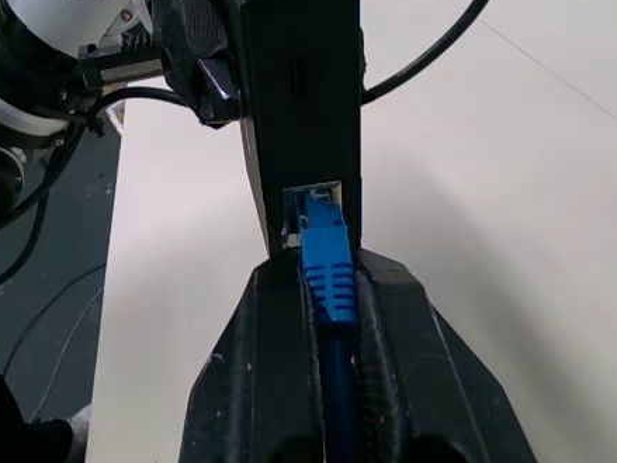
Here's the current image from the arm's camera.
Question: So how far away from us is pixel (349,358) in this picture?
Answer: 7.7 cm

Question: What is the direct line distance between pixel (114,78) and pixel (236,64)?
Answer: 6.7 cm

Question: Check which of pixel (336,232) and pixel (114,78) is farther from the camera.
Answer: pixel (114,78)

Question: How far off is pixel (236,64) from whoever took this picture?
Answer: 10.5 cm

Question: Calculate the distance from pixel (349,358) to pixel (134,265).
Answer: 38.1 cm

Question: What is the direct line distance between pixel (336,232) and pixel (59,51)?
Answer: 20.3 cm

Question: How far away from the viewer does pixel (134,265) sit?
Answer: 43.0 cm

